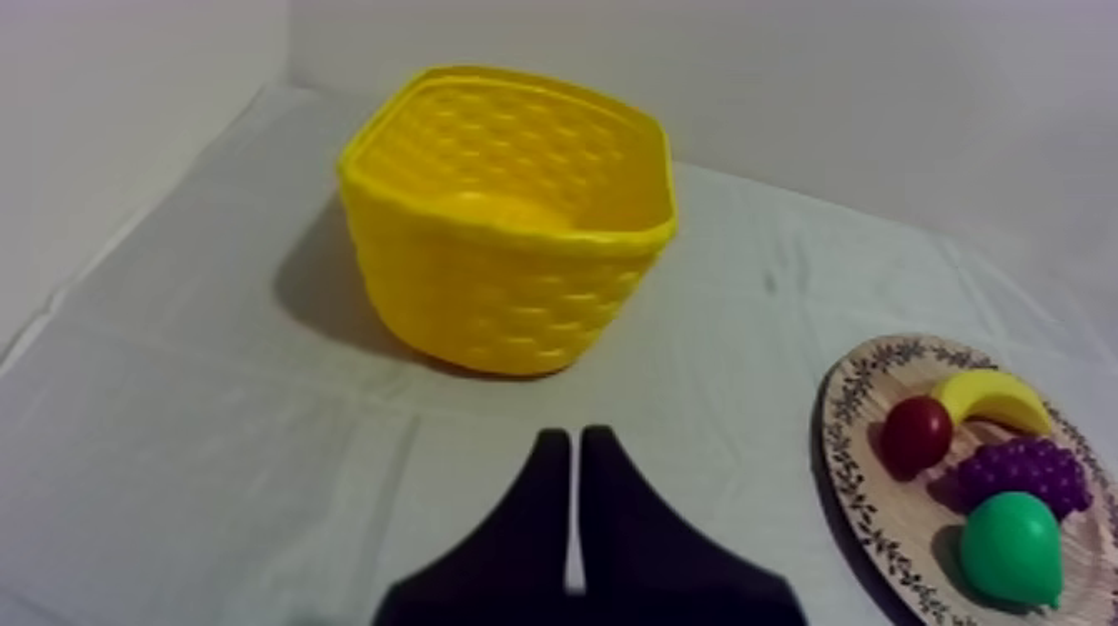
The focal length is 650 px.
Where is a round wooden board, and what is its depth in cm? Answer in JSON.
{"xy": [905, 520], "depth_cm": 34.9}
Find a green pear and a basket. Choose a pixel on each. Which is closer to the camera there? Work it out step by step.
Green pear: at (1010, 533), depth: about 29.0 cm
Basket: at (506, 168), depth: about 52.7 cm
Compare the depths: 29.0 < 52.7
Answer: green pear
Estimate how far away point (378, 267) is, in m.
0.35
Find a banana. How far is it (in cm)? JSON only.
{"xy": [980, 392], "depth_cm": 41.6}
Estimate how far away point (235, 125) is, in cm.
57.2
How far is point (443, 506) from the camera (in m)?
0.31
